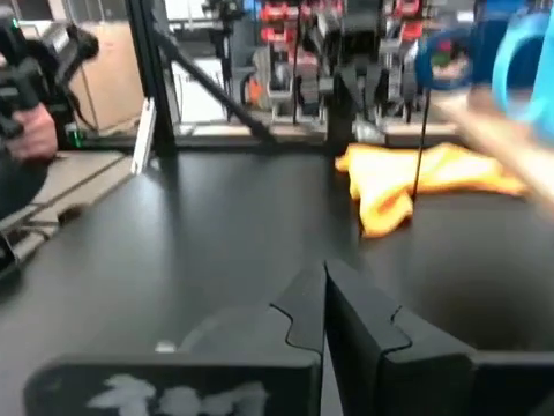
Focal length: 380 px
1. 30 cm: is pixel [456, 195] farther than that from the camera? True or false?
True.
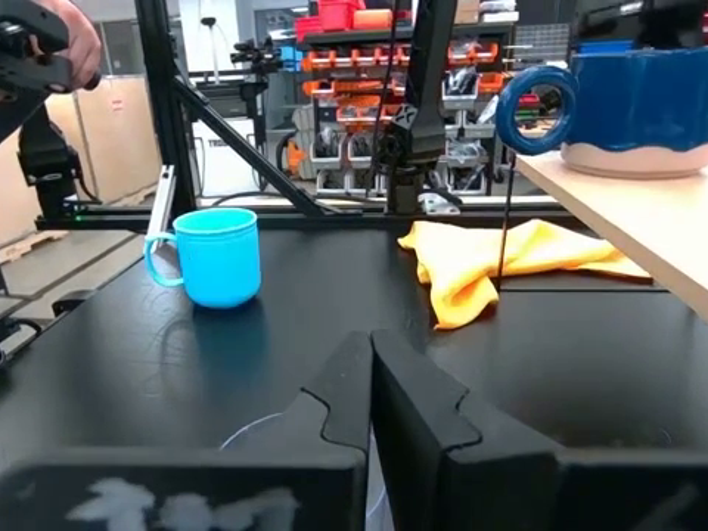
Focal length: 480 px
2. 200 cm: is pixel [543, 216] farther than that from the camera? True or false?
False.
